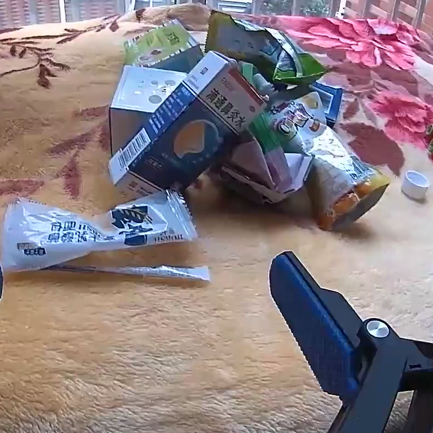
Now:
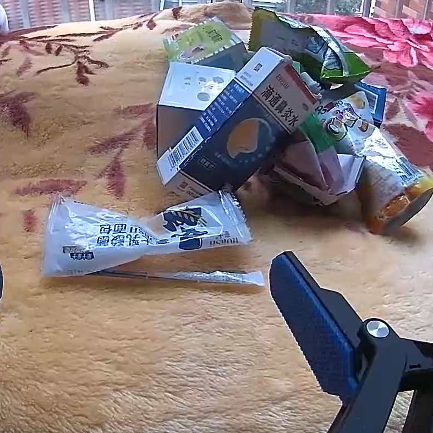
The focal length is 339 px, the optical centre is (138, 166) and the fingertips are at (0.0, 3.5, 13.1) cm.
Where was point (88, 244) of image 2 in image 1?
[40, 241]
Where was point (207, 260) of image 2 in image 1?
[153, 256]
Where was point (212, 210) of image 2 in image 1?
[158, 209]
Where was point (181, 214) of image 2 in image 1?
[128, 212]
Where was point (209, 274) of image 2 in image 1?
[155, 269]
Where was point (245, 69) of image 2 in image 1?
[192, 72]
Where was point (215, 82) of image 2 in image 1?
[167, 85]
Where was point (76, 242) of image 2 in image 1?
[29, 239]
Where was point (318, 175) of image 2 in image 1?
[265, 174]
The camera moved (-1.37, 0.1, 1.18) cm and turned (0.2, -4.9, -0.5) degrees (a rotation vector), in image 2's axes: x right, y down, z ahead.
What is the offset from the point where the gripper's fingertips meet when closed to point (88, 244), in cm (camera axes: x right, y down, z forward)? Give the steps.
In image 1: (40, 241)
Lens distortion: too large to triangulate
Depth by eye ≈ 18.3 cm
Right of the camera = (x - centre x) × depth / focal length = (88 - 138) × 18.3 / 339 = -2.7 cm
Down from the camera = (y - centre y) × depth / focal length = (244 - 166) × 18.3 / 339 = 4.2 cm
From the fingertips = (right, down, depth) - fingertips = (-2.7, 4.2, 18.3) - (0.0, 3.5, 13.1) = (-2.7, 0.7, 5.2) cm
If I closed now, would that point be between the fingertips? no
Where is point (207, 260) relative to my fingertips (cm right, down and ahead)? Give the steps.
In image 1: (153, 256)
Lens distortion: small
With the camera's turn undone = (153, 256) rotated by (-0.2, 4.9, 0.5) degrees = (181, 258)
Parallax in x = 181 - 207 = -26 px
Pixels from centre = 181 - 138 = 43 px
Depth = (focal length × move right - pixels from centre × move ahead) / parallax = (339 × (-1.37) - 43 × 1.18) / (-26) = (-464.43 - 50.74) / (-26) = -515.17 / (-26) = 19.8 cm
Right of the camera ≈ 4.2 cm
Down from the camera ≈ 5.7 cm
From the fingertips = (right, down, depth) - fingertips = (4.2, 5.7, 19.8) - (0.0, 3.5, 13.1) = (4.2, 2.2, 6.7) cm
If I closed now, would that point be between the fingertips? no
